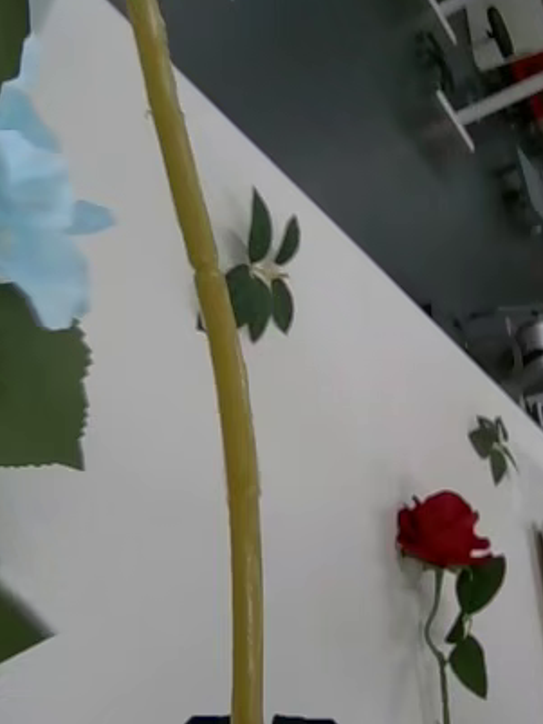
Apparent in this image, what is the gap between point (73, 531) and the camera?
35.7 cm

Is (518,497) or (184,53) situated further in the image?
(184,53)

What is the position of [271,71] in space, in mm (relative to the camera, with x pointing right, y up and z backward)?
(0, 1078, -2654)

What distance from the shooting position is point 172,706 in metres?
0.376

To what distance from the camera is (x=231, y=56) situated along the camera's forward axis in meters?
2.431

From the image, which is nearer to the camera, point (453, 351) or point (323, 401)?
point (323, 401)

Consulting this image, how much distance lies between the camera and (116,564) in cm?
37.3

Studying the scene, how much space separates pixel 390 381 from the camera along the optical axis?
0.750 metres

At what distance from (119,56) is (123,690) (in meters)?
0.415

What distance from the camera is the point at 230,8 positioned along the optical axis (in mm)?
2519

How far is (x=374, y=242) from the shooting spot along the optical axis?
301.6 centimetres

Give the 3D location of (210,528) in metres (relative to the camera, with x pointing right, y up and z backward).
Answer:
(-0.039, -0.105, -0.443)

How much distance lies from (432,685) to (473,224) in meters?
4.153

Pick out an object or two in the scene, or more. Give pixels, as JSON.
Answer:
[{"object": "blue flower", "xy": [8, 213]}]

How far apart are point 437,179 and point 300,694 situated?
12.831ft

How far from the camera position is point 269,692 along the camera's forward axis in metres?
0.446

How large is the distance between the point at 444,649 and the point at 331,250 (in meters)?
0.407

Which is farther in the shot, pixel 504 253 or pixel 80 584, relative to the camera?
pixel 504 253
